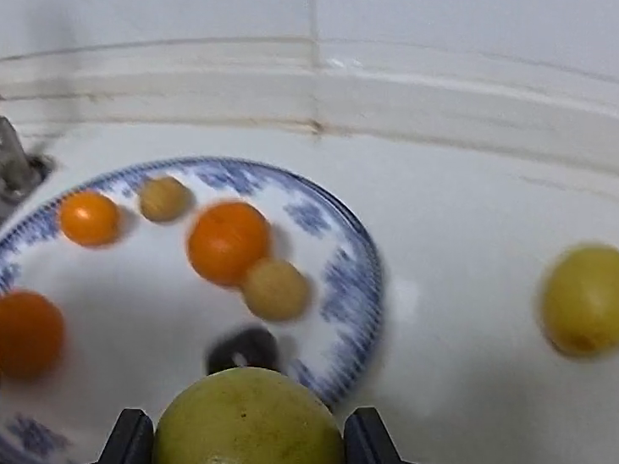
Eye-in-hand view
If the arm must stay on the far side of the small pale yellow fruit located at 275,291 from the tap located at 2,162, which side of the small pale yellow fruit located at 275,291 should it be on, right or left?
Right.
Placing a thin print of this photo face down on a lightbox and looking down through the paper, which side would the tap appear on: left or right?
Right.
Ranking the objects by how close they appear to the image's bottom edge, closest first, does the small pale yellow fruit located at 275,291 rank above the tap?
Yes.
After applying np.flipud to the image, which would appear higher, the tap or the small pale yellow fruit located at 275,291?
The small pale yellow fruit.
